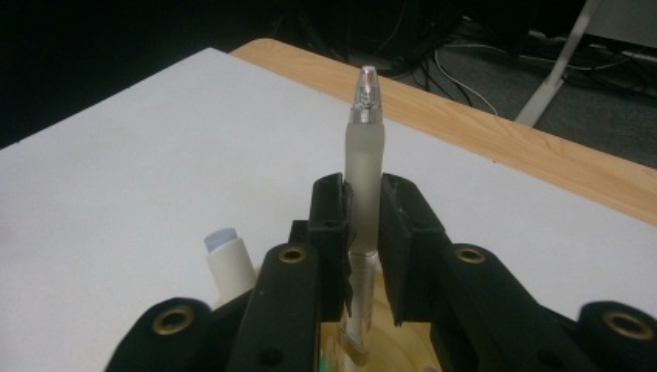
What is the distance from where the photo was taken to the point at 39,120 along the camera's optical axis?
494 mm

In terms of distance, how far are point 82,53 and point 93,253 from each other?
439mm

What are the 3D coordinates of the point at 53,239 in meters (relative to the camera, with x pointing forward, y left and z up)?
(0.262, 0.215, -0.041)

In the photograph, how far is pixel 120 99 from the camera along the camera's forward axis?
1.293 ft

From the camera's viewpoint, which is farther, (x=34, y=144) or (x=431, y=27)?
(x=431, y=27)

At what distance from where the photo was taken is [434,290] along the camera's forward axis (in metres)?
0.074

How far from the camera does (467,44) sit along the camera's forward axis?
1.765m

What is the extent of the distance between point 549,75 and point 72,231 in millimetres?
1847

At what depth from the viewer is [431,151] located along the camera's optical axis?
1.019 feet

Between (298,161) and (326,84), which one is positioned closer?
(298,161)

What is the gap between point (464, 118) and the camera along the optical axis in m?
0.373

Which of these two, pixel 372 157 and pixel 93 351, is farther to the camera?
pixel 93 351

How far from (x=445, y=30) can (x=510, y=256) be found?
5.935ft

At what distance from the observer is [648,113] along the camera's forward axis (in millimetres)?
1324

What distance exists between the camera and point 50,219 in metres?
0.276

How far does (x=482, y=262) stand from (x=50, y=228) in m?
0.325

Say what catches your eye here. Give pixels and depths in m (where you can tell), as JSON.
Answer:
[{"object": "white tube", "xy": [227, 259]}, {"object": "frosted pen", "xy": [364, 163], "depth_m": 0.081}]

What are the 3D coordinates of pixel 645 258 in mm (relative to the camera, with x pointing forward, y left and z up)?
(230, -219, -49)
